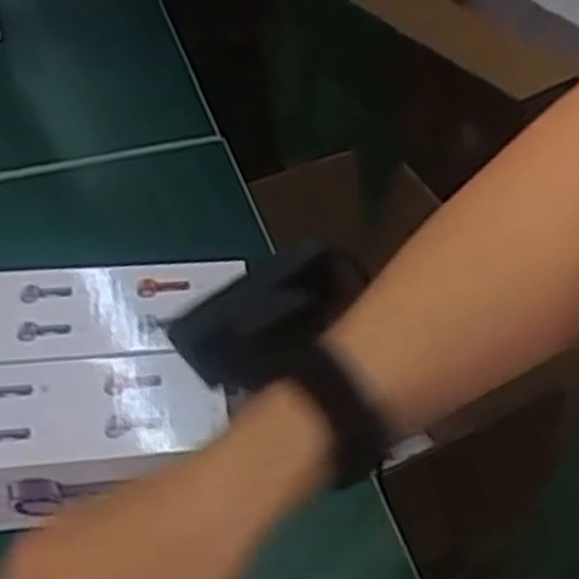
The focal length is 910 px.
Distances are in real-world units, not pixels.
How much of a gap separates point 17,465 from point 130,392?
0.239 ft

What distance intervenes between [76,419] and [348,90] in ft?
4.763

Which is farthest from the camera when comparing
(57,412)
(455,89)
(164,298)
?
(455,89)

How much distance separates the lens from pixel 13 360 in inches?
21.36

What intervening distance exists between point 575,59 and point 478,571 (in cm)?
110.5

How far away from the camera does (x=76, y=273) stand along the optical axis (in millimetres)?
582

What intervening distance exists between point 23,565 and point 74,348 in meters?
0.235

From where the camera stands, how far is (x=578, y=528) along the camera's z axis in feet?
3.278

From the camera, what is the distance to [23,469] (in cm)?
50.3

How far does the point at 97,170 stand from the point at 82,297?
197mm

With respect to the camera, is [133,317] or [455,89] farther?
[455,89]

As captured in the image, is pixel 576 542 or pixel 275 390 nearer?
pixel 275 390

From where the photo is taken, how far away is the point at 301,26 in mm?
1659

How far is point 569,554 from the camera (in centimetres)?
99.9

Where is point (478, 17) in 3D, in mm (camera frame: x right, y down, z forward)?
(334, -475, 1635)

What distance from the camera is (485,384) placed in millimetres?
356

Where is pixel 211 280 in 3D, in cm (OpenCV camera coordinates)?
(-4.9, -0.5, 59.3)

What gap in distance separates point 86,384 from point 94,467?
5.2cm

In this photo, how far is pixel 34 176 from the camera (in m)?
0.725

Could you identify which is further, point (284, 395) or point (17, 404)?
point (17, 404)

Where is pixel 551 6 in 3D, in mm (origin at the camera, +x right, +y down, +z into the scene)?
(488, -524, 1718)

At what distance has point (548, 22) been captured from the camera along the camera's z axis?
1679mm

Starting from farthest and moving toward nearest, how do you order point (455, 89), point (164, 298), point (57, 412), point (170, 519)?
point (455, 89)
point (164, 298)
point (57, 412)
point (170, 519)
